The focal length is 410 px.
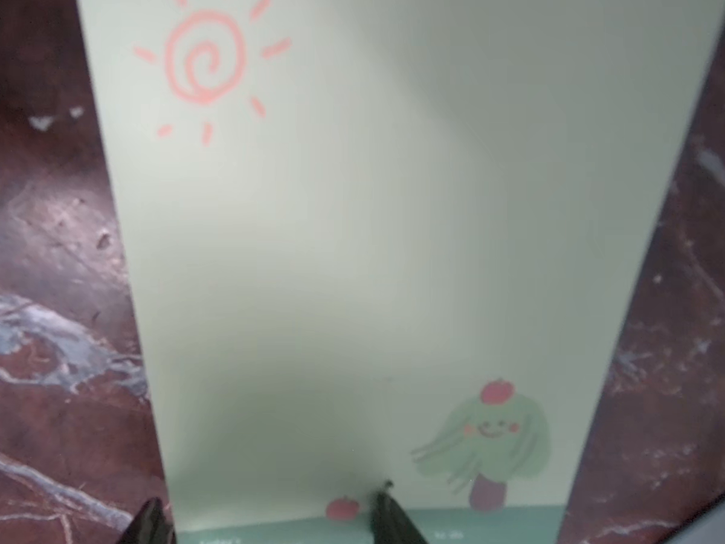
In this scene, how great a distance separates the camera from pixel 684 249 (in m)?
0.11

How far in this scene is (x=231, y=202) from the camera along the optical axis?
0.06m

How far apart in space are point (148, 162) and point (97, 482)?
83 mm

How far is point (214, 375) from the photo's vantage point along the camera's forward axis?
73mm

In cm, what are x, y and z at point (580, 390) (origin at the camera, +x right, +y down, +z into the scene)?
(4.4, 2.4, 9.9)

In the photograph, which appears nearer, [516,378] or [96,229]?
[96,229]

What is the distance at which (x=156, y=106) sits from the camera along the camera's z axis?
5.5 centimetres

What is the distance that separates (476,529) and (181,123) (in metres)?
0.11

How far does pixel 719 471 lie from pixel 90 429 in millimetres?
173

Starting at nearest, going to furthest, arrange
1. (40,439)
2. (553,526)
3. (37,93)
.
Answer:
(37,93)
(40,439)
(553,526)

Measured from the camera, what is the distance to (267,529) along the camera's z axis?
90 mm

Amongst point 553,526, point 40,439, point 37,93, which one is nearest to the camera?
point 37,93

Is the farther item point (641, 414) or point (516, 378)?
point (641, 414)

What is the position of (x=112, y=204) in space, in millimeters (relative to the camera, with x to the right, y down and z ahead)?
(-48, -13, 71)

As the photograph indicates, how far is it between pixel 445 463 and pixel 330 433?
0.091 feet

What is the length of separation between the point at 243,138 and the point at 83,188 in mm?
36

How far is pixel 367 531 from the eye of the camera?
9.8 cm

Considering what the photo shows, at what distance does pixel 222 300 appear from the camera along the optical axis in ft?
0.22

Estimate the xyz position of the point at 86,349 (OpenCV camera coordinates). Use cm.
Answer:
(-6.1, 1.6, 7.9)

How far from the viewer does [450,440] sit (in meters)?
0.09

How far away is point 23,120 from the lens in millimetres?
62

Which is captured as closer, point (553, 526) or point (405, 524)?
point (405, 524)

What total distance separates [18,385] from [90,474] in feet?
0.09
